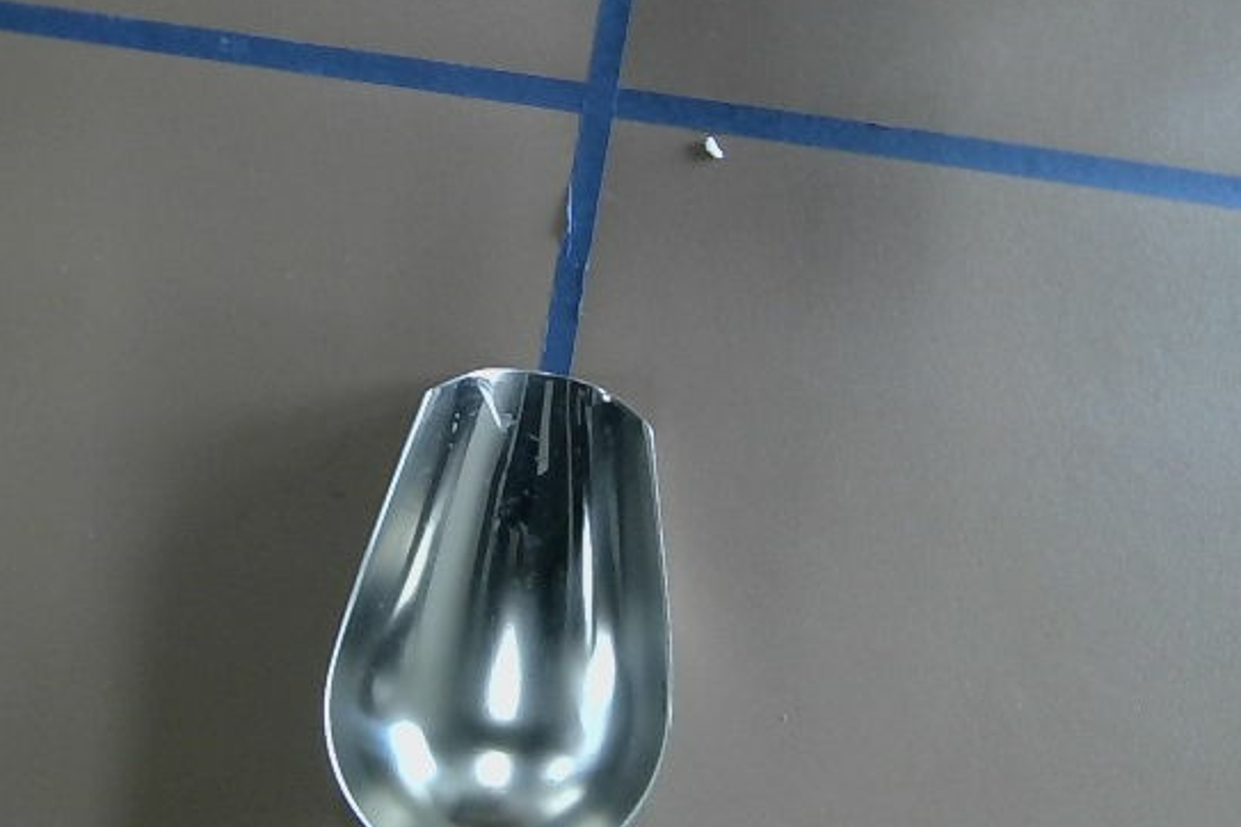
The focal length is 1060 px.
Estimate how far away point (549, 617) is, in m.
0.31
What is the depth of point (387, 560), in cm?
31.3
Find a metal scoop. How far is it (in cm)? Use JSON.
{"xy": [497, 681], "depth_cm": 31.1}
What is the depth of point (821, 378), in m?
0.33
